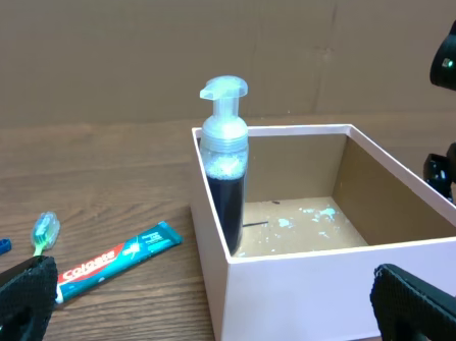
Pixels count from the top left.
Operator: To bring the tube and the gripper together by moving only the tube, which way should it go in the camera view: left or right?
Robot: right
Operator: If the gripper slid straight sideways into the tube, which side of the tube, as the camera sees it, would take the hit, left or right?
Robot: right
